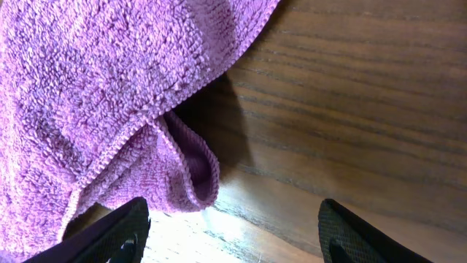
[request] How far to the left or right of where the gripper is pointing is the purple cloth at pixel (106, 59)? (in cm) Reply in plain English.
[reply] To line the gripper up with the purple cloth at pixel (106, 59), it needs to move 5.3 cm to the left.
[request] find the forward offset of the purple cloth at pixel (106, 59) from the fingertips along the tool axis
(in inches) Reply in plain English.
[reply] Only counting the approach direction, the purple cloth at pixel (106, 59) is forward of the fingertip plane by 1.2 in.
